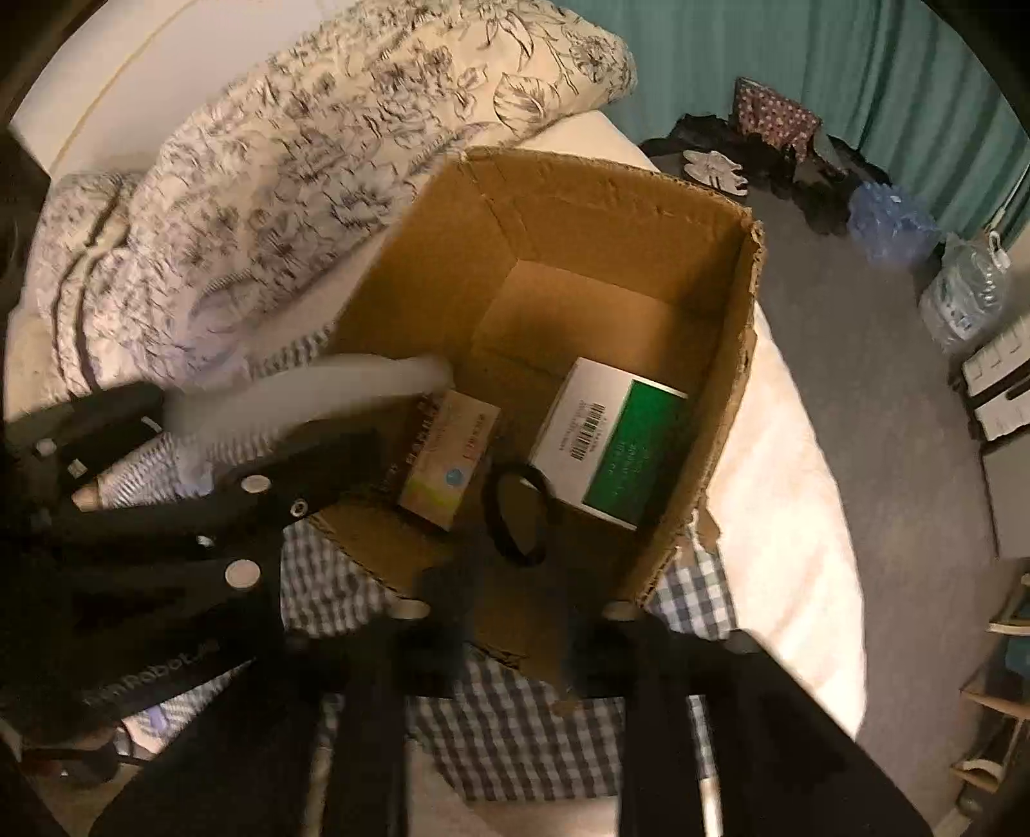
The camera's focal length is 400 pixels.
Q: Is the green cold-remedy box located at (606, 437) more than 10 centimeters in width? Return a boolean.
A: false
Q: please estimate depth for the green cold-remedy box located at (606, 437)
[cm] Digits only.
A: 21.2
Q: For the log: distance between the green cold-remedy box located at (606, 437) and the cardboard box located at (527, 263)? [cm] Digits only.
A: 20.6
